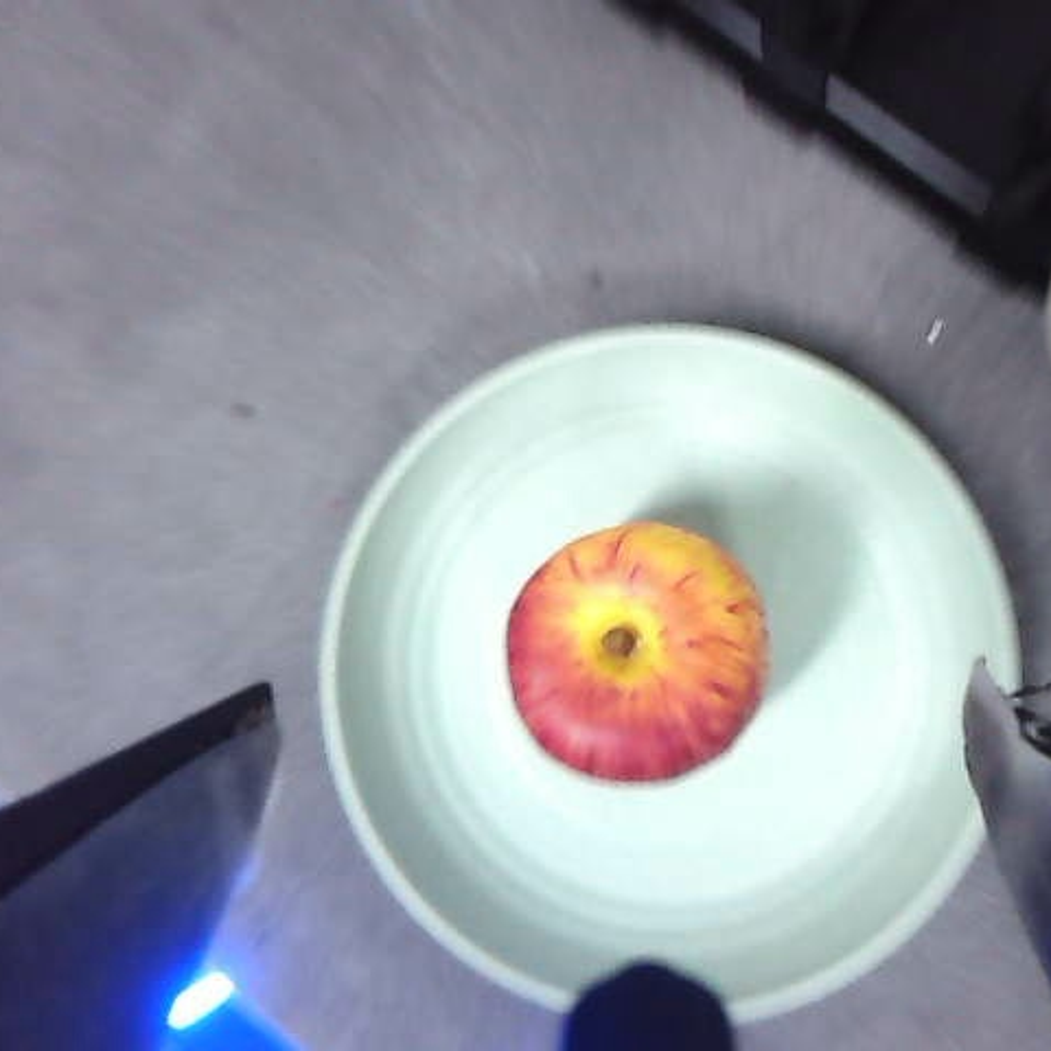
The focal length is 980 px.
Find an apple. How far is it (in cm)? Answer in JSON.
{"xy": [638, 629], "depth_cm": 24.2}
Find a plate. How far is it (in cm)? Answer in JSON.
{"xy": [774, 870], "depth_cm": 29.8}
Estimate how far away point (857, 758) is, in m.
0.296
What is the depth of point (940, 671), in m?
0.290
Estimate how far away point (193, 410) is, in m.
0.322
